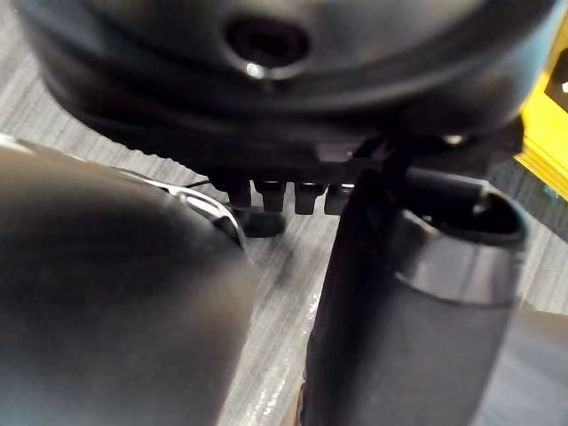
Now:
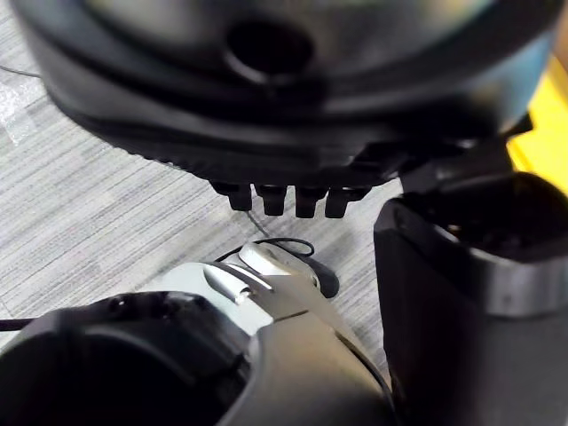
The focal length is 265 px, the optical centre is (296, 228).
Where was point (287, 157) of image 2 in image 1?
on the gripper
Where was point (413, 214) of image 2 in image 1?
on the gripper
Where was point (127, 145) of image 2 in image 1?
on the gripper
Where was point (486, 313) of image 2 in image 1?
on the gripper
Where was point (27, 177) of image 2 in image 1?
out of view
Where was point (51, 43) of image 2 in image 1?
on the gripper
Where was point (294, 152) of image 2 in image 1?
on the gripper
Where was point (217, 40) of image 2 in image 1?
on the gripper
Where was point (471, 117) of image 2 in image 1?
on the gripper
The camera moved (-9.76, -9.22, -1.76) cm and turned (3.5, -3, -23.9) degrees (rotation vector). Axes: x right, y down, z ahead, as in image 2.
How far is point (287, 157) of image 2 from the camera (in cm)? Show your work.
Same point in image 1: it moves with the camera, so can't triangulate
Depth by eye ≈ 6.2 cm
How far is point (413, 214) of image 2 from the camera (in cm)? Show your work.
Same point in image 1: it moves with the camera, so can't triangulate
Depth by eye ≈ 5.5 cm
